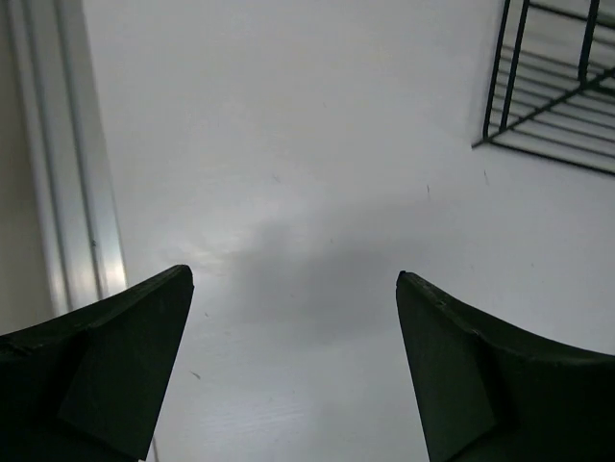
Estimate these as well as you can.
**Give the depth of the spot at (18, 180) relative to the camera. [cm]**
The depth is 35.5 cm.

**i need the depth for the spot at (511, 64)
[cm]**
I'd say 39.2 cm.

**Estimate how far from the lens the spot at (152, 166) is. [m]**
Approximately 0.356 m.

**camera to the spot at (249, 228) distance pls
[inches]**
The spot at (249, 228) sits about 14.3 in away.

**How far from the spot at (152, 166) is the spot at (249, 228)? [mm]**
Best guess: 109 mm.

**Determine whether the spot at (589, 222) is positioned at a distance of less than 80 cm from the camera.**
yes

